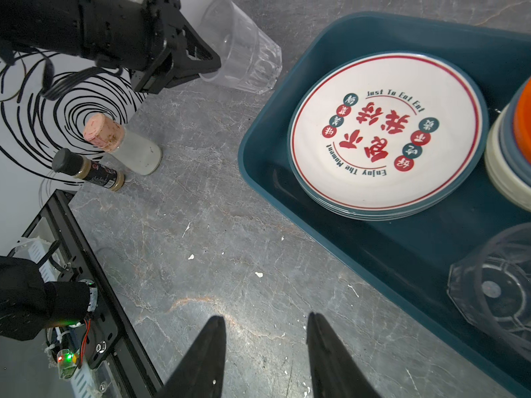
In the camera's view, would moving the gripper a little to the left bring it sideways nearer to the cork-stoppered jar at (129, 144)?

Yes

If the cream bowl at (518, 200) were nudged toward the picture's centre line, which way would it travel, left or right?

Left

